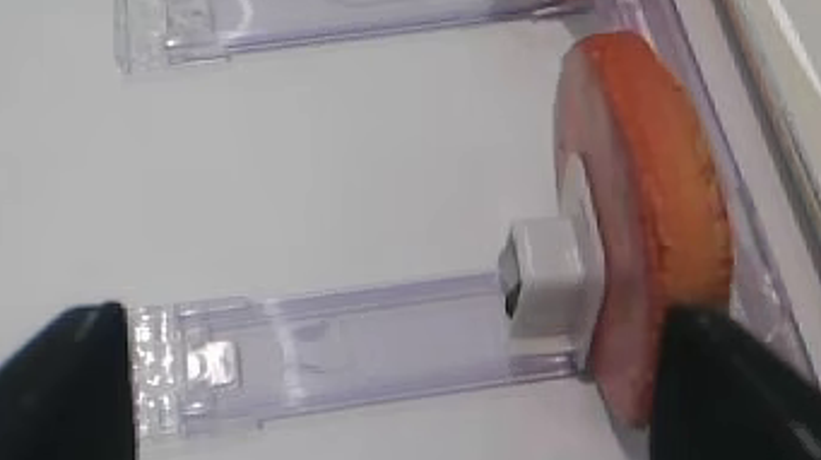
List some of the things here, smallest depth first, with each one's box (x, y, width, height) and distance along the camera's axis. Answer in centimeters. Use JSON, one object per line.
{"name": "toy burger bun", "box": [556, 31, 178, 395], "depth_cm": 24.8}
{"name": "clear plastic rail", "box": [130, 272, 445, 166], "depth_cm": 33.0}

